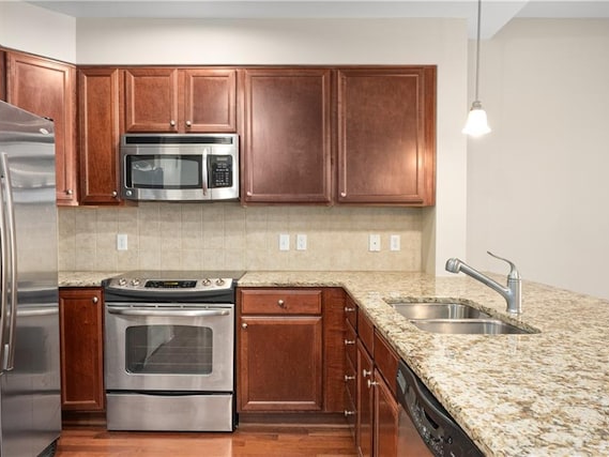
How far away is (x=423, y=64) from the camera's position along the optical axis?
2.85 metres

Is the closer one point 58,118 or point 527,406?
point 527,406

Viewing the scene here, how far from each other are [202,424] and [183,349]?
1.45 ft

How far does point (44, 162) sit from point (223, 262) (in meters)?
1.33

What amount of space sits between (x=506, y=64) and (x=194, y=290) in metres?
2.59

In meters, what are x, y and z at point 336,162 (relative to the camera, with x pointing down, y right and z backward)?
(-0.42, 0.20, -2.85)

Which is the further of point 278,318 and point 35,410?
point 278,318

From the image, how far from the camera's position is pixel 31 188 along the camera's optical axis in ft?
6.82

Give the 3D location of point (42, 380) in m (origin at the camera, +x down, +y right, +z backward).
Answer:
(0.75, -1.29, -2.20)

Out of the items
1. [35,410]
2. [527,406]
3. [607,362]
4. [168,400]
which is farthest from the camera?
[168,400]

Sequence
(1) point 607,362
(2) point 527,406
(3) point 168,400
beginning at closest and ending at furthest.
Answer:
(2) point 527,406
(1) point 607,362
(3) point 168,400

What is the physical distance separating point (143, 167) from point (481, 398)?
242cm

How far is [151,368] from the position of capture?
2606 millimetres

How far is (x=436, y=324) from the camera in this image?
5.92ft

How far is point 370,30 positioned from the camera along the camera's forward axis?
112 inches

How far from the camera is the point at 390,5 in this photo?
2700mm

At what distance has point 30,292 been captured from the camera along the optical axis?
206 cm

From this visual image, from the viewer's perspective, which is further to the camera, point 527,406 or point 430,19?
point 430,19

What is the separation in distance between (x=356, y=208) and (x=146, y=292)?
4.88 ft

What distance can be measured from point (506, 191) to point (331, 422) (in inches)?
77.2

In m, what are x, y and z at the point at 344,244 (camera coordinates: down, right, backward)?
(0.11, 0.28, -3.17)

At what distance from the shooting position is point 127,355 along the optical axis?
2600mm

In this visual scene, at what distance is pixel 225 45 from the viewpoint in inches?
112
